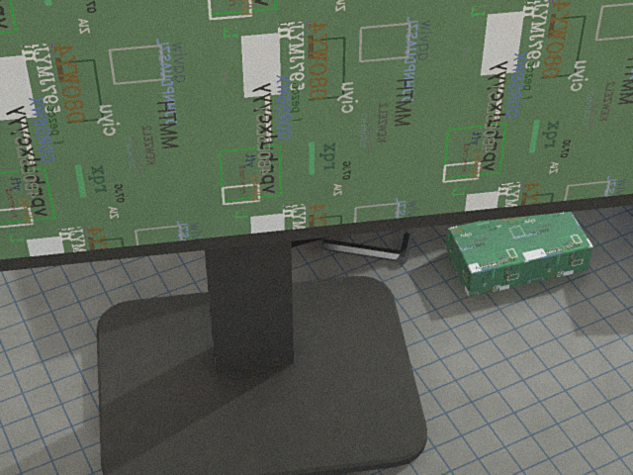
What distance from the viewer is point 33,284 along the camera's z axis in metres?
0.965

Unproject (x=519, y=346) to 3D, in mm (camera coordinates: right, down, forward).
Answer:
(148, 79, 921)

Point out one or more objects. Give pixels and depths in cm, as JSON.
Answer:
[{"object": "hex key", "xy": [372, 250], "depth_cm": 97.9}]

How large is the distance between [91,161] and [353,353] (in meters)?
0.268

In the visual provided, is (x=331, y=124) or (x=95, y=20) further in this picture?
(x=331, y=124)

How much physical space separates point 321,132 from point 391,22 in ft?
0.270

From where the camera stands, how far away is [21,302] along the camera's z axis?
952 mm

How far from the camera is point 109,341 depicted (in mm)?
912

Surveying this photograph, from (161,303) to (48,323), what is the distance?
0.085 m

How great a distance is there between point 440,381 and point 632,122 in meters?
0.240

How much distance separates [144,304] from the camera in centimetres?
93.7

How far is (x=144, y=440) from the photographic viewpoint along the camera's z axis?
851mm

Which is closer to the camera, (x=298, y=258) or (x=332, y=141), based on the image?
(x=332, y=141)

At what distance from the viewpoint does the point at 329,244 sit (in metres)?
0.984

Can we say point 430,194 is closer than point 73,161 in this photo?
No

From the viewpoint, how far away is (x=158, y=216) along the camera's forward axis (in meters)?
0.763

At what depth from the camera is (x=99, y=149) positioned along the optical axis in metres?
0.720

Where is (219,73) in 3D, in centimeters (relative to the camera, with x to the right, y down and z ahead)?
(-5.3, -9.0, 69.4)
